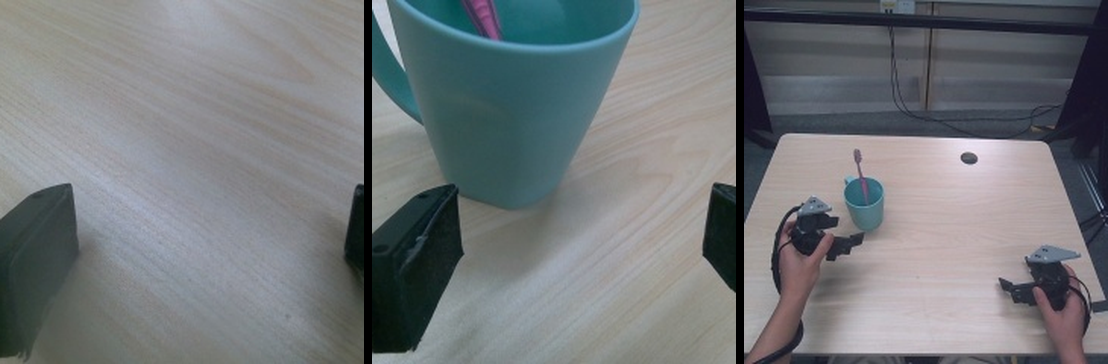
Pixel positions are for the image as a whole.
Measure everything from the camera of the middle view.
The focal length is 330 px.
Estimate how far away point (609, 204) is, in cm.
18.9
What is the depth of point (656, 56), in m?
0.288
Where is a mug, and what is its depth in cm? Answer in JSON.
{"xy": [513, 97], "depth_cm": 10.3}
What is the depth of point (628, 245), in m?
0.176
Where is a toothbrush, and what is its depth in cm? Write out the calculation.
Location: (483, 17)
Edge pixels: (473, 21), (496, 15)
Size in pixels = sqrt((496 - 473)^2 + (21 - 15)^2) = 24 px
Actual size: about 1.0 cm
Distance = focal length * actual size / size in pixels = 330 * 1.0 / 24 = 13.8 cm
